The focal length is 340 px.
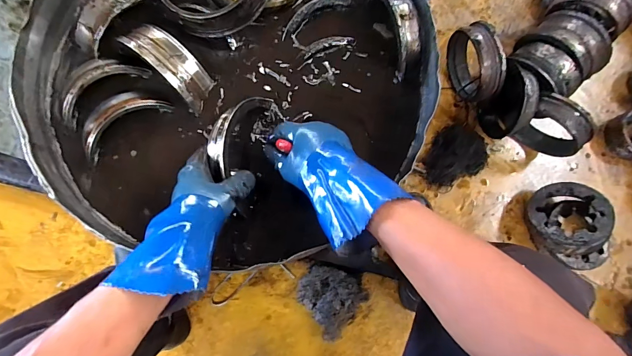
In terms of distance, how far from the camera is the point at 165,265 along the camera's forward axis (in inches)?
12.93

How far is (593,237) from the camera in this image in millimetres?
772

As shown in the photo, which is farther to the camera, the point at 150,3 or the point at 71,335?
the point at 150,3

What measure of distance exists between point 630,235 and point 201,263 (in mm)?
1160

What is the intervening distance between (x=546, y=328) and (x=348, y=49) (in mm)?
455

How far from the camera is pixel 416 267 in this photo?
13.01 inches

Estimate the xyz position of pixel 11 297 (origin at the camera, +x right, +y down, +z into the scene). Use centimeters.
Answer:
(-71.4, 28.1, 80.7)

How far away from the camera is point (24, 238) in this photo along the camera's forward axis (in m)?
0.837

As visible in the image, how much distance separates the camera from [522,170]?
96.2 cm

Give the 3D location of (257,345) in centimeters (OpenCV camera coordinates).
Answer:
(-13.6, 38.6, 79.6)

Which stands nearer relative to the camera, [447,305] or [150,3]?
[447,305]

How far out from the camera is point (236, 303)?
808 millimetres

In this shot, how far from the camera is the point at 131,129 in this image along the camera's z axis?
1.720 feet

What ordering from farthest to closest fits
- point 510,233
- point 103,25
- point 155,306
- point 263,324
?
point 510,233, point 263,324, point 103,25, point 155,306

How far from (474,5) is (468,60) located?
0.178 m

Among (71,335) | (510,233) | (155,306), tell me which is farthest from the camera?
(510,233)

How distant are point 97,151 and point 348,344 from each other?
2.200 feet

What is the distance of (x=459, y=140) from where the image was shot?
875 millimetres

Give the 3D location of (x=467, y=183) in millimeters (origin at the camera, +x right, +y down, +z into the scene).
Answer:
(392, 15, 890)

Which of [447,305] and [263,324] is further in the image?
[263,324]

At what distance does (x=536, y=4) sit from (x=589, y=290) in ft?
3.072

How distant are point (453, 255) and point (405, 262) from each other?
1.90 inches

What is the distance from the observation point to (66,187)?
47.7cm
